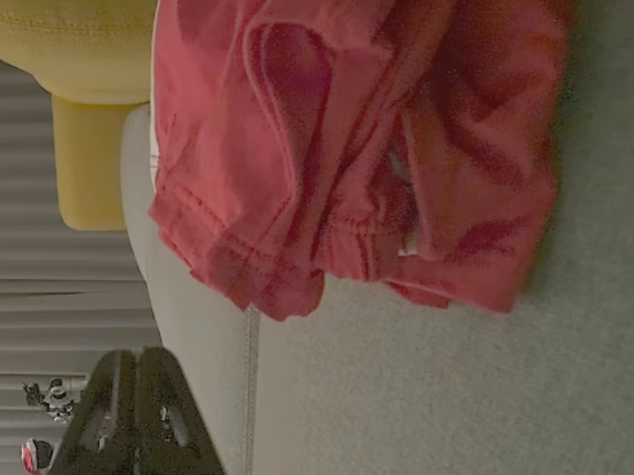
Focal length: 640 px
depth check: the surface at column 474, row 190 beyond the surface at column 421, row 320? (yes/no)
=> no
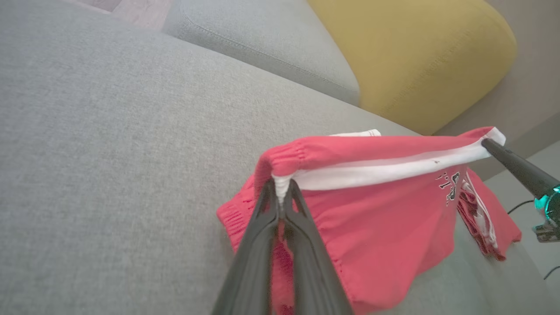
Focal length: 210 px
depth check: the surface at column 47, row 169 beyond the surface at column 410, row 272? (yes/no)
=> no
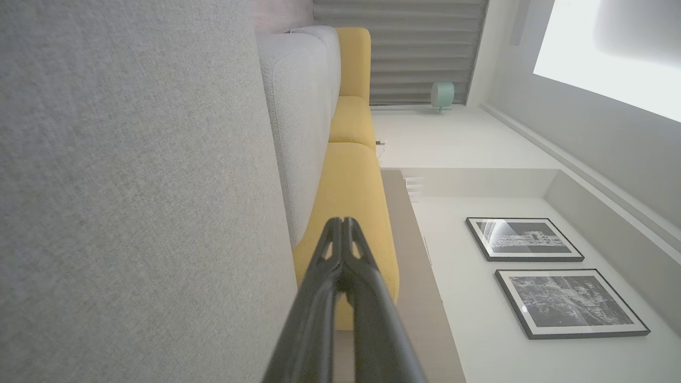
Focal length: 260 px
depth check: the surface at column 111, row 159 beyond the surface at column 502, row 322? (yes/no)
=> no
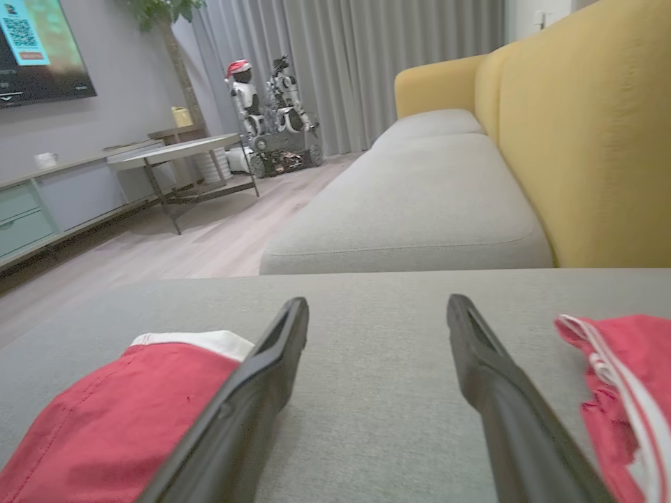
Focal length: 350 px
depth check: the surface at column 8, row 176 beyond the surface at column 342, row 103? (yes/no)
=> no
